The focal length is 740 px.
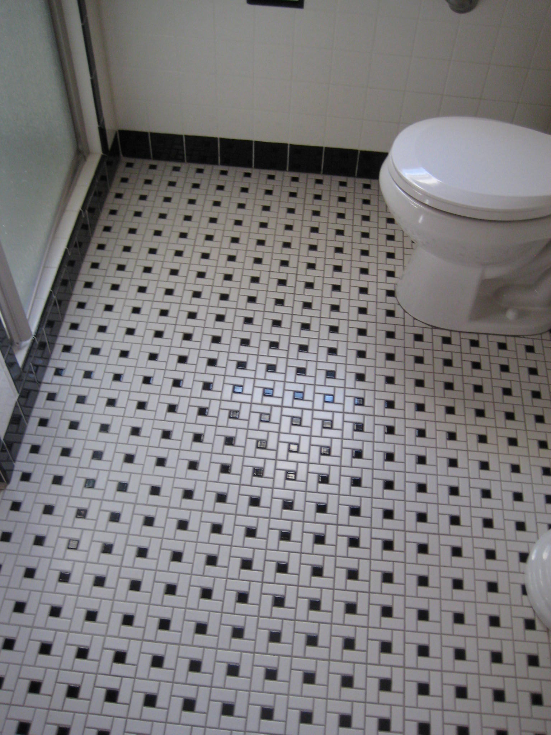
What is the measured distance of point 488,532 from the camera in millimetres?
1518

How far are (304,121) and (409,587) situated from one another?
1320 mm

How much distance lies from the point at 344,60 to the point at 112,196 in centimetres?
74

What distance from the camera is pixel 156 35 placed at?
196 centimetres

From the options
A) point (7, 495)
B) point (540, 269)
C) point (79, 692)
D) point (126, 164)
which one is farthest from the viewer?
point (126, 164)

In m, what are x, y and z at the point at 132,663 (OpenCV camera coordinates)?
(-0.25, 0.53, 1.32)

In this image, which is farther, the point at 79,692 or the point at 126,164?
the point at 126,164

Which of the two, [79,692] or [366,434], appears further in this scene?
[366,434]

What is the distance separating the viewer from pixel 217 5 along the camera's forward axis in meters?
1.89

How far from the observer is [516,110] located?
2021mm

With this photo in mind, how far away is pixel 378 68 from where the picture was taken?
197cm

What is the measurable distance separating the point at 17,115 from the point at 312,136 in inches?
33.3

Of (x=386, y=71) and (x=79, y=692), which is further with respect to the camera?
(x=386, y=71)

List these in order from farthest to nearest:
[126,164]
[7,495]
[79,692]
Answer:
[126,164]
[7,495]
[79,692]

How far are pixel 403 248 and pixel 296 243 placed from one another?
294 mm

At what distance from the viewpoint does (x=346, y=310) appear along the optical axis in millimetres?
1880

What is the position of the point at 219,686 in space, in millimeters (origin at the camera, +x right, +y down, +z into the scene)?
(-98, 561, 1304)

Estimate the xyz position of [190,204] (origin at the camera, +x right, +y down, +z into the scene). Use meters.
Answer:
(-0.24, -0.46, 2.11)

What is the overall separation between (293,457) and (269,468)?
59 millimetres

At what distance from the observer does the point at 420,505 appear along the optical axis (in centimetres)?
155

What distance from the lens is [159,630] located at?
136cm

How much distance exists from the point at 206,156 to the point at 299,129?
0.96ft

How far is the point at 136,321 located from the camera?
6.00 feet
